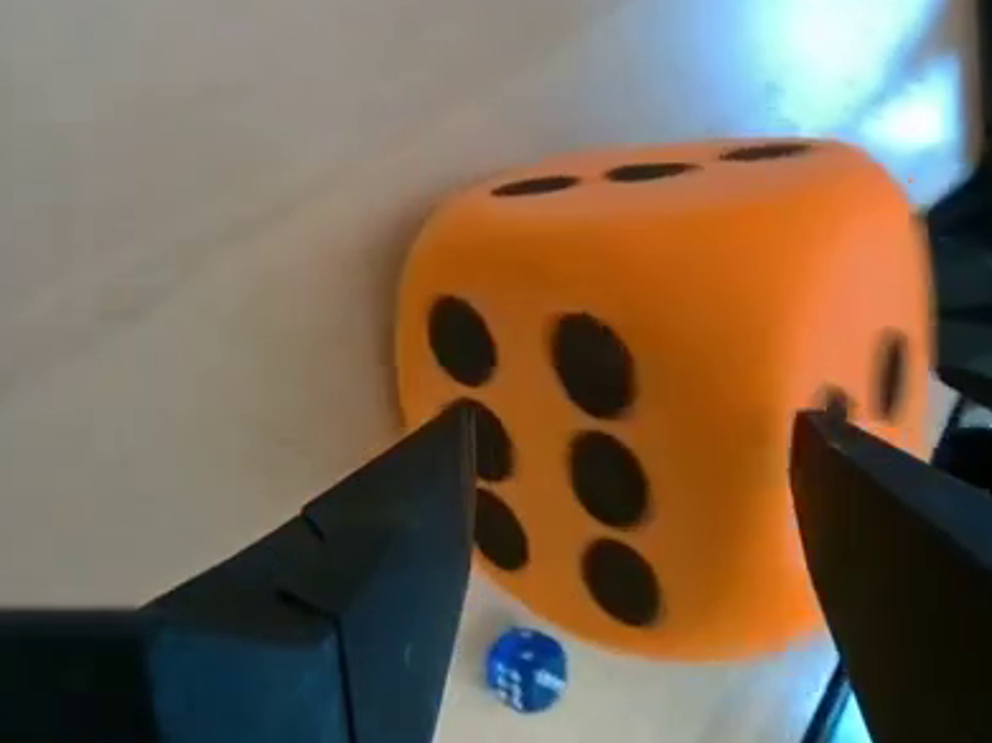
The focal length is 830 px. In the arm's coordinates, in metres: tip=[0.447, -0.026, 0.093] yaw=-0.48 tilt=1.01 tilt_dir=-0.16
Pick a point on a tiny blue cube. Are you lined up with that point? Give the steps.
Tiny blue cube: at (527, 652)
Going straight down, the gripper lands at: (237, 384)
Offset right in the image ≈ 0.078 m
Offset up in the image ≈ -0.083 m
Image right, in the arm's axes = (cos(yaw), sin(yaw)) = (cos(-0.48), sin(-0.48)) = (0.887, -0.462)
Image up, in the arm's axes = (-sin(yaw), cos(yaw)) = (0.462, 0.887)
Move = offset right × image right + offset up × image up = 0.078 × (0.887, -0.462) + (-0.083) × (0.462, 0.887) = (0.031, -0.110) m
Goal = tip + move = (0.447, -0.026) + (0.031, -0.110) = (0.478, -0.136) m
Length of the move = √(0.031² + (-0.110)²) = 0.114 m
Lined up (within 0.02 m)? 0.114 ≥ 0.02, so no
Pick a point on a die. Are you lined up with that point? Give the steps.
Die: at (670, 293)
Going straight down, the gripper lands at: (237, 384)
Offset right in the image ≈ 0.022 m
Offset up in the image ≈ 0.020 m
Image right, in the arm's axes = (cos(yaw), sin(yaw)) = (cos(-0.48), sin(-0.48)) = (0.887, -0.462)
Image up, in the arm's axes = (-sin(yaw), cos(yaw)) = (0.462, 0.887)
Move = offset right × image right + offset up × image up = 0.022 × (0.887, -0.462) + 0.020 × (0.462, 0.887) = (0.029, 0.008) m
Goal = tip + move = (0.447, -0.026) + (0.029, 0.008) = (0.476, -0.018) m
Length of the move = √(0.029² + 0.008²) = 0.030 m
Lined up (within 0.02 m)? 0.030 ≥ 0.02, so no
